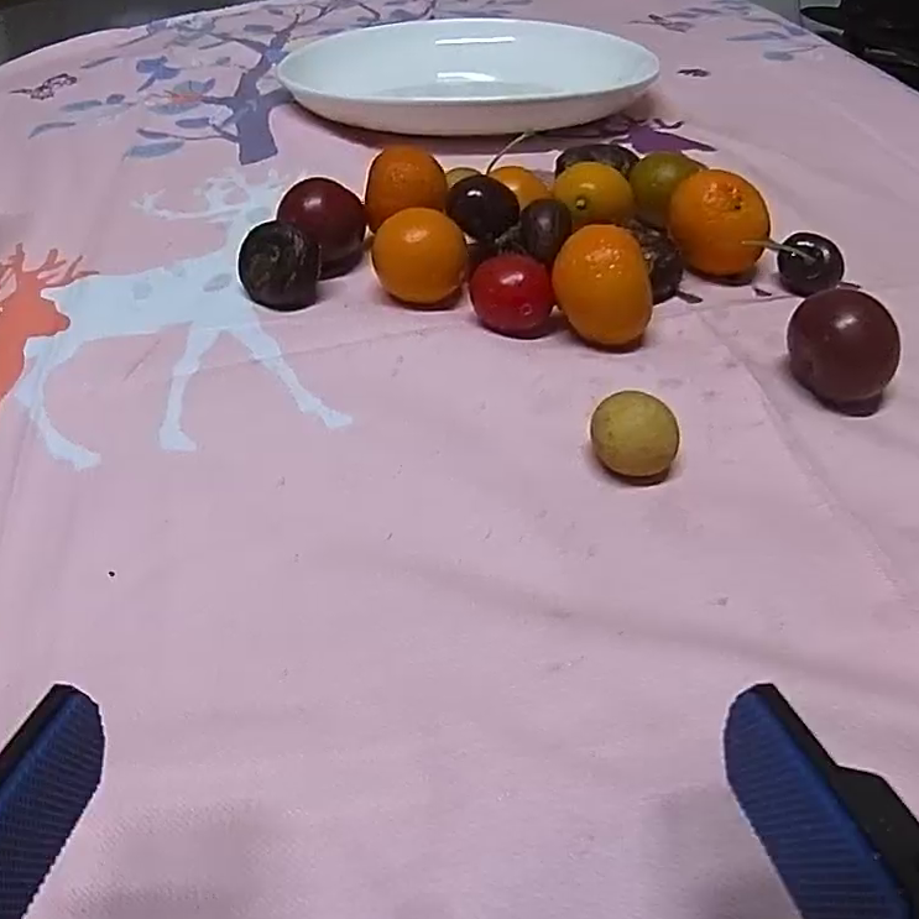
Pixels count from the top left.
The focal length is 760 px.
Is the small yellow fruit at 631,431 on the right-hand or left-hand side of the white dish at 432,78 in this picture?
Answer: right
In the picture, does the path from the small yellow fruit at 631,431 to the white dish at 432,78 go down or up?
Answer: up
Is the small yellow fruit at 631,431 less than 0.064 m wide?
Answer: yes
